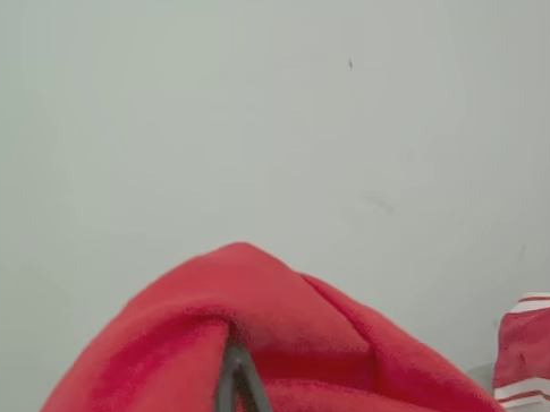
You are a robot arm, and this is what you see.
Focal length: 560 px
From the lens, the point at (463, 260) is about 0.711m away.
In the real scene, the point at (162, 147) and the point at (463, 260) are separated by 0.395m, point to point.
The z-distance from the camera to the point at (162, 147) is 0.696m.
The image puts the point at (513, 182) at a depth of 0.689m.
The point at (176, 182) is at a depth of 0.704m.
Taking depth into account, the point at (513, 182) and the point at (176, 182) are 0.398m apart.
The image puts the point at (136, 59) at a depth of 0.676m.
